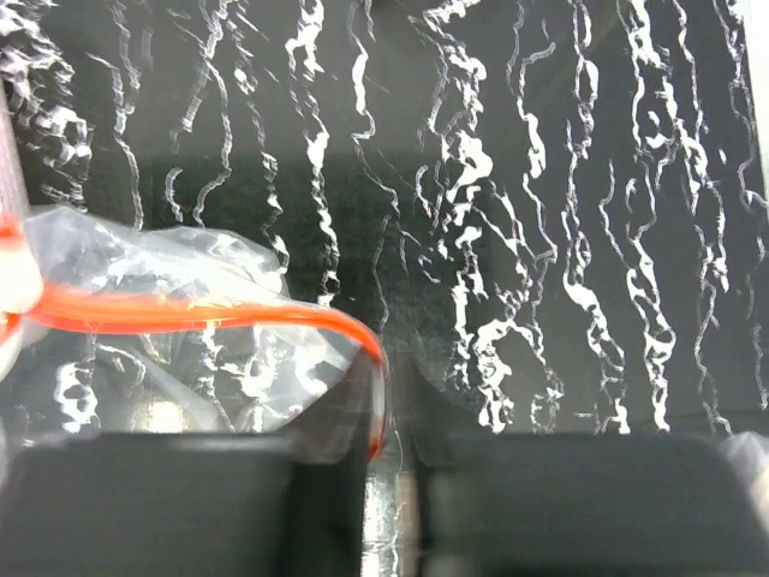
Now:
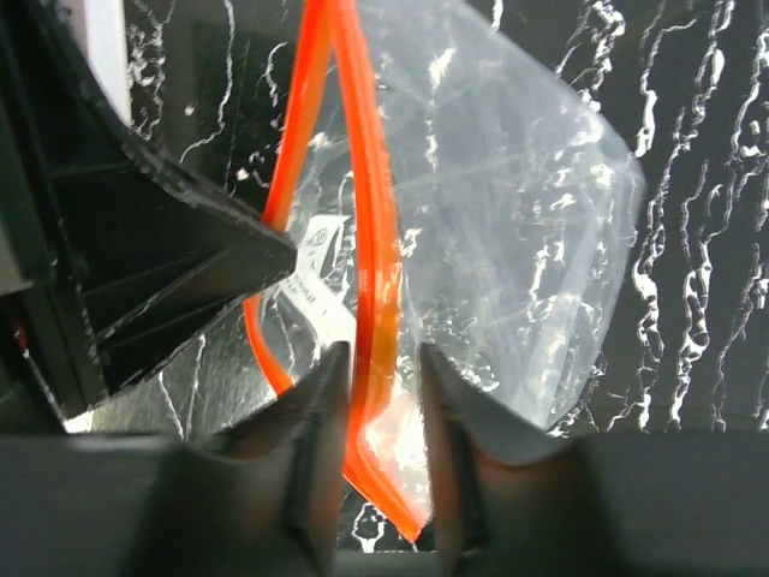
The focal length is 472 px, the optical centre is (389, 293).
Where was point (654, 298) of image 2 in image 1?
[596, 306]
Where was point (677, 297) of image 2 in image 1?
[622, 299]
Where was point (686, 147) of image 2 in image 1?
[584, 154]
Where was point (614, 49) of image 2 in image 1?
[481, 91]
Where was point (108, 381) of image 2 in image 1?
moved
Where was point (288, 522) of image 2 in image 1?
on the gripper
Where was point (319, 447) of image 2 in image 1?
on the gripper
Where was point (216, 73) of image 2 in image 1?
[129, 208]
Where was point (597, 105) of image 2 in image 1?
[478, 142]
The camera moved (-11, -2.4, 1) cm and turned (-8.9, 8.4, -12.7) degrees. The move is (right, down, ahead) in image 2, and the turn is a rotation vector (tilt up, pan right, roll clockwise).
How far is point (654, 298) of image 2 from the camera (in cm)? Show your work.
Same point in image 1: (596, 306)
Lens distortion: small
Without the rotation = (596, 306) rotated by (8.9, -8.4, 12.7) degrees = (519, 270)
Parallax in x = 519 - 654 = -135 px
Pixels from centre = 519 - 389 = 130 px
Depth = (focal length · move right - pixels from centre · move ahead) / parallax = (472 · (-11) - 130 · 1) / (-135) = (-5192 - 130) / (-135) = -5322 / (-135) = 39.4 cm
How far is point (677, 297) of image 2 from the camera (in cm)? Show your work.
Same point in image 1: (622, 299)
Lens distortion: small
Without the rotation = (622, 299) rotated by (8.9, -8.4, 12.7) degrees = (543, 269)
Parallax in x = 543 - 677 = -134 px
Pixels from centre = 543 - 389 = 154 px
Depth = (focal length · move right - pixels from centre · move ahead) / parallax = (472 · (-11) - 154 · 1) / (-134) = (-5192 - 154) / (-134) = -5346 / (-134) = 39.9 cm
